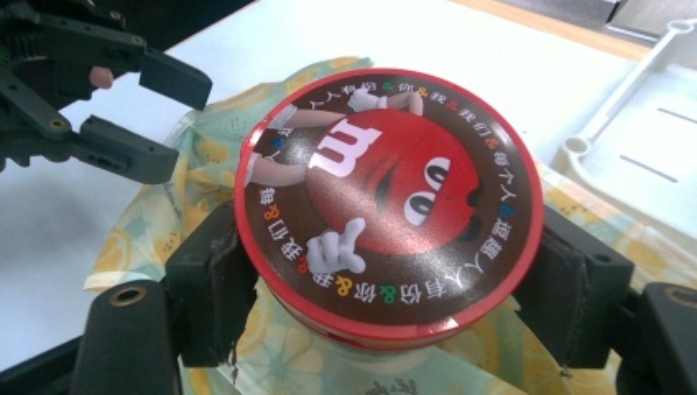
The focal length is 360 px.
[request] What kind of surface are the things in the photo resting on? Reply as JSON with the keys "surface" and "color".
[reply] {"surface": "tabletop", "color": "white"}
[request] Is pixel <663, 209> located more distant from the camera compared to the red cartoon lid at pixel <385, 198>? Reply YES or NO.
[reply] YES
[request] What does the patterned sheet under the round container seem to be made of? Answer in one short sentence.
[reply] It seems to be made of thin plastic or fabric.
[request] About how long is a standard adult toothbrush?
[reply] About 19 cm
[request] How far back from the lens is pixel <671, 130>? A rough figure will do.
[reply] 0.26 meters
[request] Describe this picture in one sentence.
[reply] Black gripper jaws are on either side of a round container with a red-rimmed lid showing a red M&M's character, with a lemon-patterned sheet beneath it and another black gripper at the upper left.
